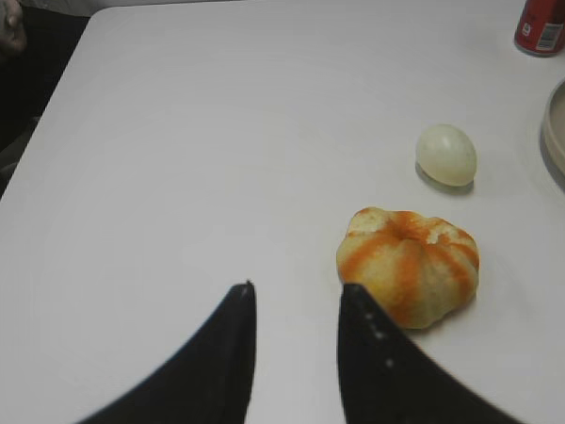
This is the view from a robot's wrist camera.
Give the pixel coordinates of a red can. <548, 16>
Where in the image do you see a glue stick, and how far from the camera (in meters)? No glue stick in view.
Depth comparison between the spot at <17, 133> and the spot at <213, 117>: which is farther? The spot at <17, 133>.
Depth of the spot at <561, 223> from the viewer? 0.363 meters.
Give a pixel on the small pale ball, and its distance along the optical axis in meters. <445, 154>, 0.368 meters
